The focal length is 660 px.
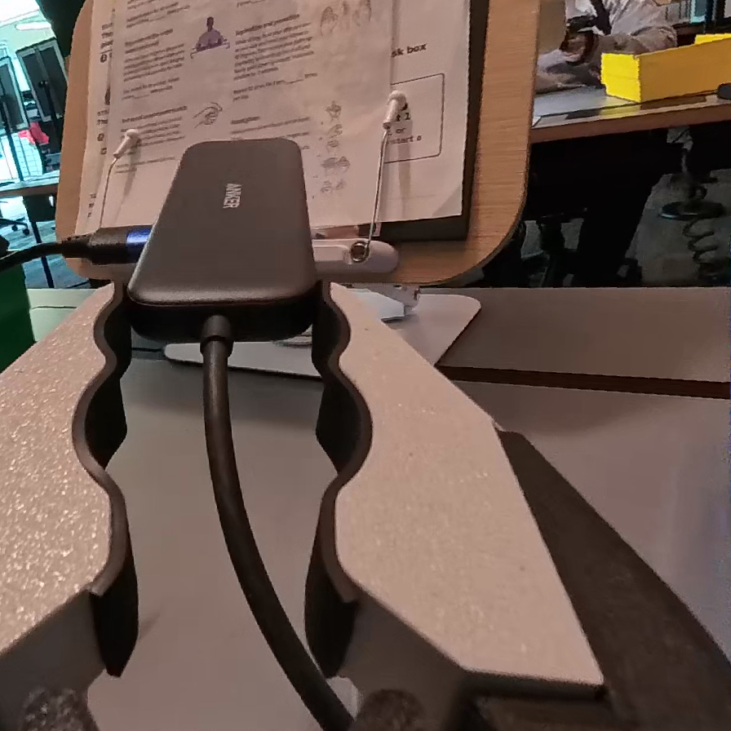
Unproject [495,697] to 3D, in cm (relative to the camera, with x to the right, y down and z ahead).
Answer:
(1.1, 3.1, 6.6)

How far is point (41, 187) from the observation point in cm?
203.1

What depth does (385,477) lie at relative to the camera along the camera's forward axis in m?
0.087

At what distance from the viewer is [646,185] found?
1.875 meters

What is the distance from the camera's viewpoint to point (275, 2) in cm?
40.8

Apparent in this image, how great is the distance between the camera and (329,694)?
105 millimetres

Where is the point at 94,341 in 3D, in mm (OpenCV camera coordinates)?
(-46, -4, 103)

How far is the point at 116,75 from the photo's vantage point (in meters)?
0.454

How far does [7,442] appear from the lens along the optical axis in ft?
0.264

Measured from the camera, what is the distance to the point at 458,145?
0.364 m

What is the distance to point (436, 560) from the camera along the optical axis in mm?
78

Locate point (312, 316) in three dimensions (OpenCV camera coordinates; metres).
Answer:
(-0.012, -0.010, 0.133)
